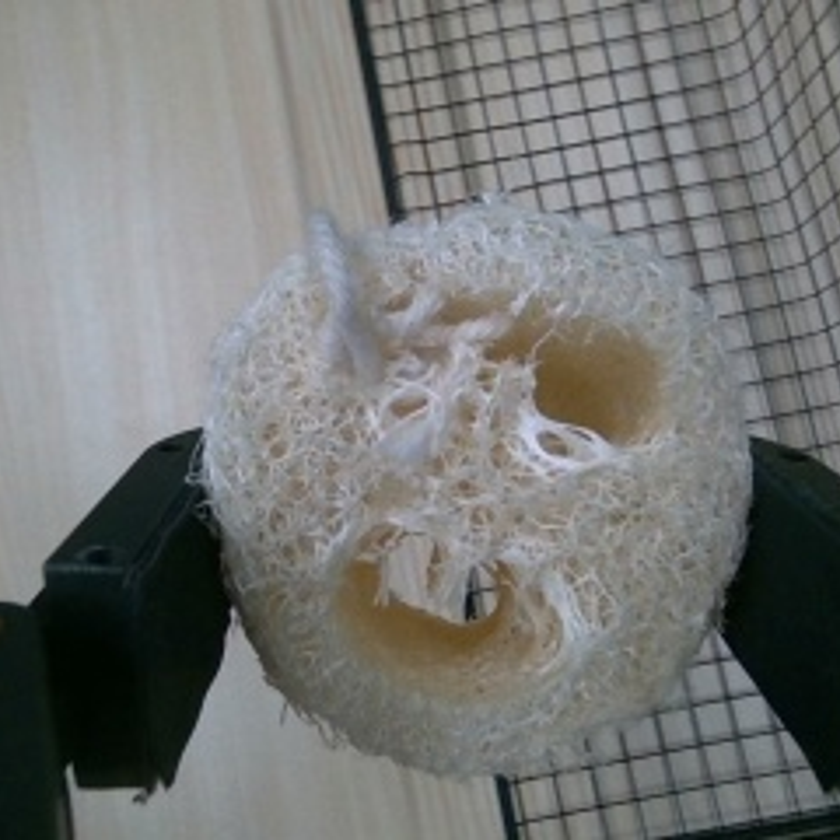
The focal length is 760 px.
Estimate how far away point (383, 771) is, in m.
0.263
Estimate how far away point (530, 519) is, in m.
0.076
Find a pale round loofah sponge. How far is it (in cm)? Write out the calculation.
Pixel: (474, 432)
Edges: (476, 208), (476, 771)
Apparent span = 771 - 208 = 563 px
Real span ≈ 5.8 cm
Distance = focal length * real span / apparent span = 760 * 5.8 / 563 = 7.8 cm
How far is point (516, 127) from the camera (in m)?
0.293
